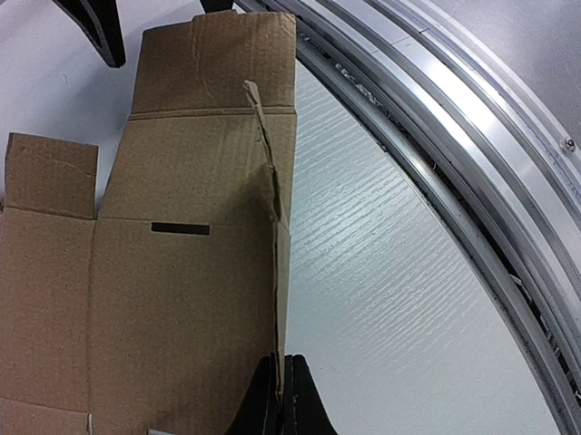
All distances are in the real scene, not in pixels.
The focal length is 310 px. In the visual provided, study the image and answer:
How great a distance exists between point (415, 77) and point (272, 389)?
173 millimetres

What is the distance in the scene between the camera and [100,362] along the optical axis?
12.0 cm

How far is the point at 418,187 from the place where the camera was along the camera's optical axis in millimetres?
162

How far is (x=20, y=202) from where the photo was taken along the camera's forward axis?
0.12 m

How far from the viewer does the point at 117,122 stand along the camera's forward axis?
0.574ft

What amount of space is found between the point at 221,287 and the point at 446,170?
0.14 m

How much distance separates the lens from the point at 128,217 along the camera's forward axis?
0.451ft

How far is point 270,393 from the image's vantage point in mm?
72

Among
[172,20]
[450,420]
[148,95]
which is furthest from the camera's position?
[172,20]

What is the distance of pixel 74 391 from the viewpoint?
0.12 metres

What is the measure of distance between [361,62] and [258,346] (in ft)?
0.56

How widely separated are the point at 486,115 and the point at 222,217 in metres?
0.16

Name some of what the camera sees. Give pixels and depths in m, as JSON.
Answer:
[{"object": "sheet", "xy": [195, 299], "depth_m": 0.126}, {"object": "cardboard", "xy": [182, 281], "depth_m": 0.128}]

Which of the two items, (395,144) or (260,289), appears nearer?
(260,289)

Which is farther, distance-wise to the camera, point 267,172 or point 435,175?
point 435,175

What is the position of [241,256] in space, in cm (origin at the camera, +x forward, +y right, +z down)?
(13.0, -1.7, 1.9)

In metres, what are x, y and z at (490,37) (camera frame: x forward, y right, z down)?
(0.168, 0.155, -0.130)

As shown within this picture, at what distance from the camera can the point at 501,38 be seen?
168mm
